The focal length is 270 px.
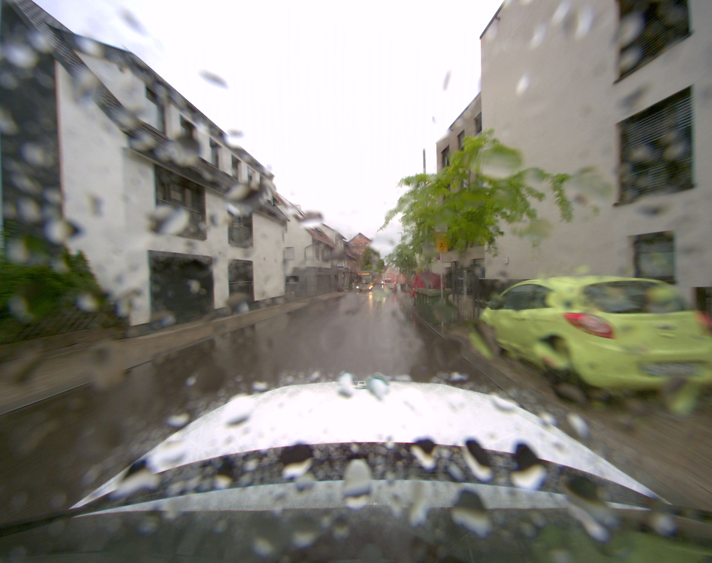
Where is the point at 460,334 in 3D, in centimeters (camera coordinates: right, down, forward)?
(264, 142, 704)

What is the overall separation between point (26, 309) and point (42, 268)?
1.10 metres

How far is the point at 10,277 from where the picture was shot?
16.6 ft

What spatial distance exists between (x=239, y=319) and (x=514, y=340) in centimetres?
1023

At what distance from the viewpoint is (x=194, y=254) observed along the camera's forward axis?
33.5ft

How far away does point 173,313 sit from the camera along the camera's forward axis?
965 centimetres

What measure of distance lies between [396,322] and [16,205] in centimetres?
1216

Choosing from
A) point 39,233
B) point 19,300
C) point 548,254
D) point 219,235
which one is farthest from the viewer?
point 219,235

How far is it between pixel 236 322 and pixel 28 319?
5.50 metres

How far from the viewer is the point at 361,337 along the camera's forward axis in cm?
727

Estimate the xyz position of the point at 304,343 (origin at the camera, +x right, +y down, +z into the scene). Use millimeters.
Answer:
(-1413, 1566, 6680)

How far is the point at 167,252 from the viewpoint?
352 inches

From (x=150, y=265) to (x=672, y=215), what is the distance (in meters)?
14.4

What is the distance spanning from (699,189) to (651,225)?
1119 millimetres

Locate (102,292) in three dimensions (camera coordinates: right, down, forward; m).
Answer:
(-6.94, 0.32, 7.16)

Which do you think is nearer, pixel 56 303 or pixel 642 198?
pixel 56 303

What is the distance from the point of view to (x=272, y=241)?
17.3m

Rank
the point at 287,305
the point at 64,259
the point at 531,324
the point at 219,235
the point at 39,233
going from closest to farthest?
1. the point at 531,324
2. the point at 64,259
3. the point at 39,233
4. the point at 219,235
5. the point at 287,305

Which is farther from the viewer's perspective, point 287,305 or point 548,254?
point 287,305

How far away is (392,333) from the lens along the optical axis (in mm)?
7686

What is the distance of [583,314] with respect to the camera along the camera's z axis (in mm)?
3246

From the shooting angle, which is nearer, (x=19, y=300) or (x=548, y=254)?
(x=19, y=300)

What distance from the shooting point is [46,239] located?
783cm
